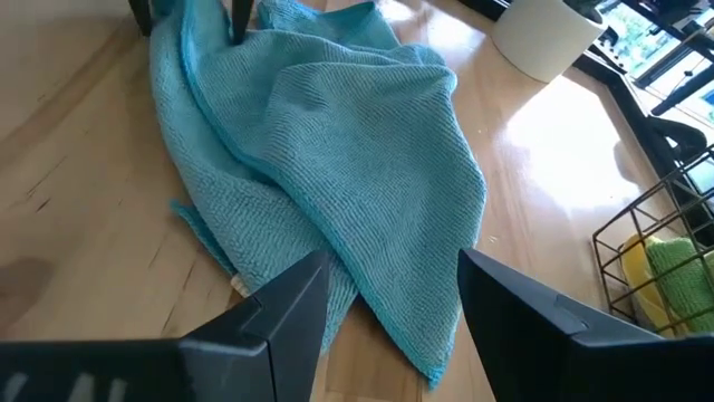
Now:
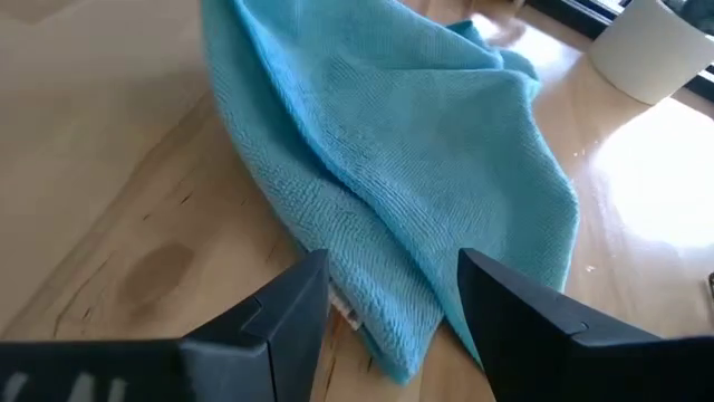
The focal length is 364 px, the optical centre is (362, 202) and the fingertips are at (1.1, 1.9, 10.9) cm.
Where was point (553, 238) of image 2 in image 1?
[465, 217]
